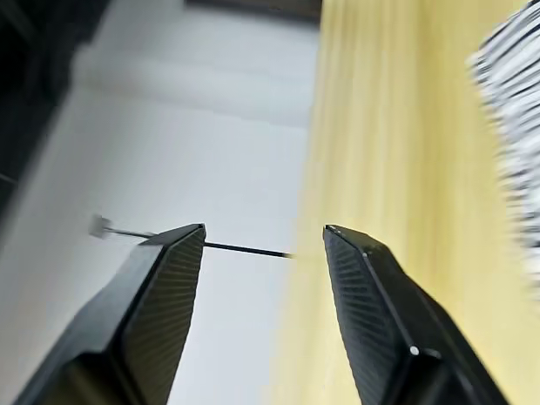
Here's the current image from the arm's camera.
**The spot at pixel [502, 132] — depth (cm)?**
20.6

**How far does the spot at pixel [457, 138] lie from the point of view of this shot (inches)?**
9.9

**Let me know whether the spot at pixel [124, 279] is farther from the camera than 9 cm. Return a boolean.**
false

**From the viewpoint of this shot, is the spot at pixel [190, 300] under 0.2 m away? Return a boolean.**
true

